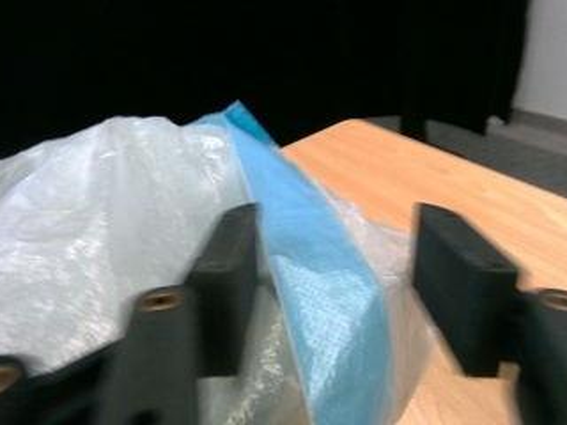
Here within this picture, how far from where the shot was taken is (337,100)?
4.913ft

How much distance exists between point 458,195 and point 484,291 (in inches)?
15.30

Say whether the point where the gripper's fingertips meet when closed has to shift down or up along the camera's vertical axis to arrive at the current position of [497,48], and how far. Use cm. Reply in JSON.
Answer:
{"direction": "up", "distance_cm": 55.0}

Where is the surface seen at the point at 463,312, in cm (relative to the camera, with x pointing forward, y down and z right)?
(7.7, 2.1, 3.7)

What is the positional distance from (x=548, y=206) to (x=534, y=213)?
0.021 meters

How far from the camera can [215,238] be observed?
0.086 m

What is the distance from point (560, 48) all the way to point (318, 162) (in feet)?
4.940

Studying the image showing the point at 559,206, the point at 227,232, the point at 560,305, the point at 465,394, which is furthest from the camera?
the point at 559,206

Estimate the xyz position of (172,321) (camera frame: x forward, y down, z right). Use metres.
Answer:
(0.065, 0.018, -0.018)

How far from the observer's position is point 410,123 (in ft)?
5.127

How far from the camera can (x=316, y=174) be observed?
1.715 feet

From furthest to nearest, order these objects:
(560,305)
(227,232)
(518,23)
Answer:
(518,23)
(227,232)
(560,305)

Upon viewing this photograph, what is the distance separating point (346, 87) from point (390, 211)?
46.43 inches

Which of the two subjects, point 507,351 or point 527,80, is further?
point 527,80

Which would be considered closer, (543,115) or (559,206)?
(559,206)

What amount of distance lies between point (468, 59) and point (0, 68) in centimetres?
138.2

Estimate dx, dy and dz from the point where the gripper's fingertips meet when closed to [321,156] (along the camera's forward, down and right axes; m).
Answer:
(0.449, -0.088, 0.041)

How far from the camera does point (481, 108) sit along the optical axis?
4.491 feet

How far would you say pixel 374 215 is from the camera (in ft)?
1.395

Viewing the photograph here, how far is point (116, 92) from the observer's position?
3.587 ft

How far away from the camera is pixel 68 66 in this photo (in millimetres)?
1011

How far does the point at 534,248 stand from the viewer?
0.340 metres

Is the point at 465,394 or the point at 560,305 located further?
the point at 465,394

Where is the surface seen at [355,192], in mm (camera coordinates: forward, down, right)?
(470, -25, 89)

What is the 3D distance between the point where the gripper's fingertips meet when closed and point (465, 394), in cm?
21.2

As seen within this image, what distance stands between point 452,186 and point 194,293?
42.7 centimetres

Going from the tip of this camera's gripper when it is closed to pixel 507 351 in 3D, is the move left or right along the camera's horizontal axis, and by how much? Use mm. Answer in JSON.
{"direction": "right", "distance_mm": 29}
